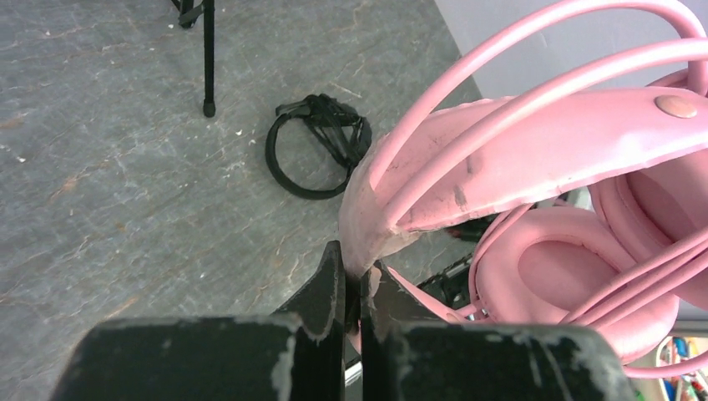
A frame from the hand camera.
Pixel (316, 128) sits 64.0 cm from the camera.
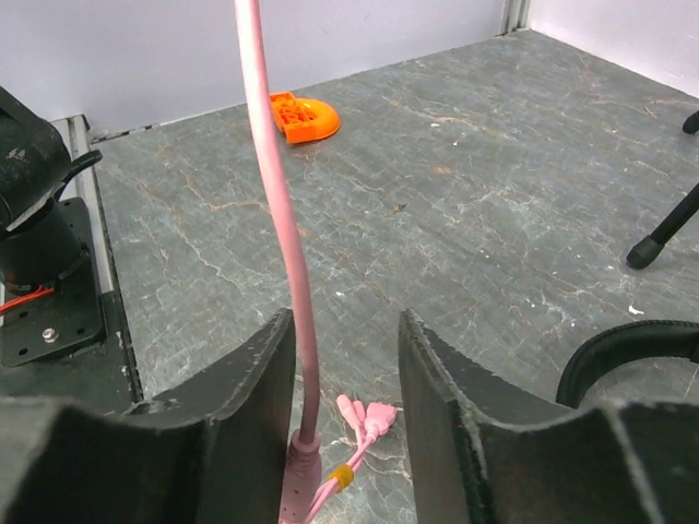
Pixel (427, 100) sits 61.5 cm from the camera.
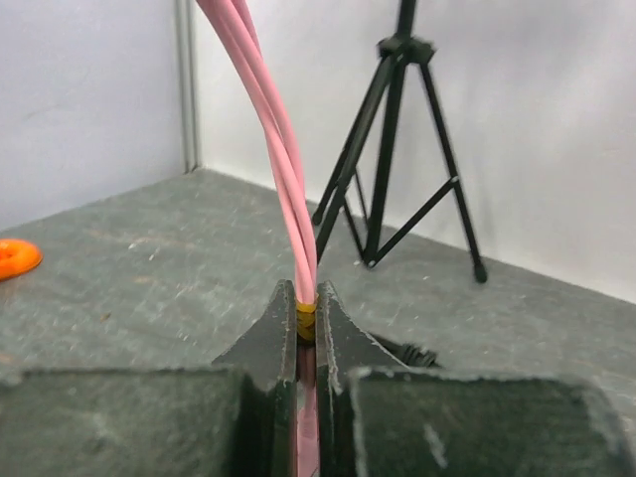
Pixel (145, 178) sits 91.1 cm from the camera.
